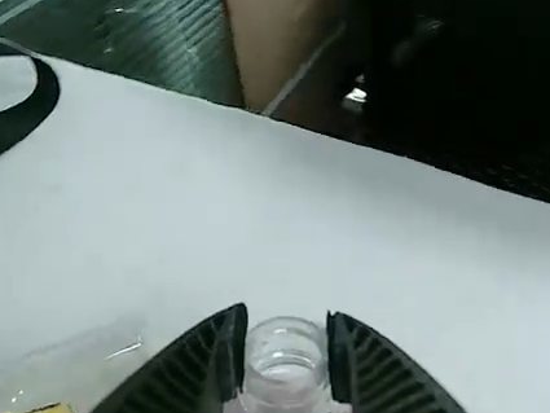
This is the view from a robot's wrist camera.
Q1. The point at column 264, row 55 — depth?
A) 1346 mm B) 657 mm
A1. A)

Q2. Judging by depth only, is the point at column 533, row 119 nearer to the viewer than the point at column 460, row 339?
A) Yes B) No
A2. B)

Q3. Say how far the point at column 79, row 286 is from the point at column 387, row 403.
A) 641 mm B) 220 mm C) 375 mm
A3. C)

